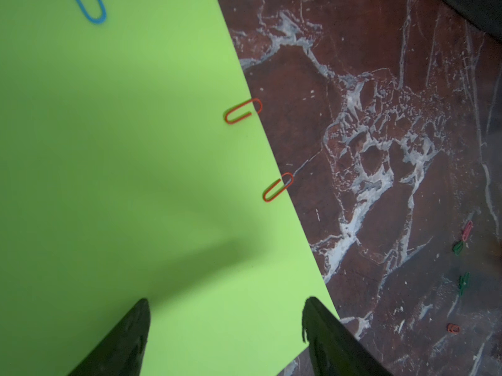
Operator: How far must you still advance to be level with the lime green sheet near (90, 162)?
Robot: Looks like 1.8 centimetres.
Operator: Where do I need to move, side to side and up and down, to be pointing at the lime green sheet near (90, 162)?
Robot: Correction is 5.5 centimetres left and 5.8 centimetres up.
